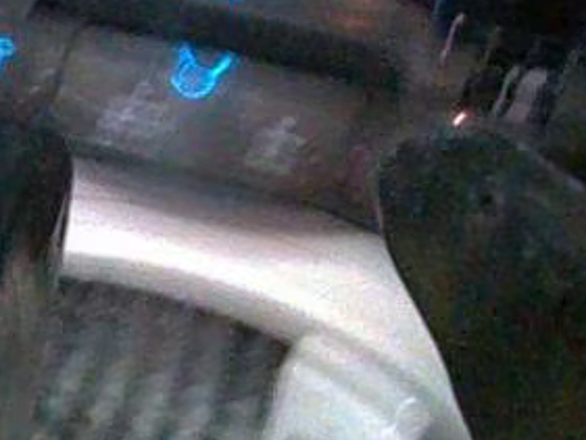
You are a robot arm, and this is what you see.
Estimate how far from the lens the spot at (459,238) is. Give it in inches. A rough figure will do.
about 4 inches
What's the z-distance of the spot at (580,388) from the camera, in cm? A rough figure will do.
about 7 centimeters
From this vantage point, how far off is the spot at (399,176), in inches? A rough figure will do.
about 4 inches
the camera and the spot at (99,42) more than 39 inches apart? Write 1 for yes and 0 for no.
0
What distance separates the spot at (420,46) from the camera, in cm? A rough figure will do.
about 54 centimeters
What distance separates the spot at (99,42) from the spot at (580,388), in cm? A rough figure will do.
about 50 centimeters
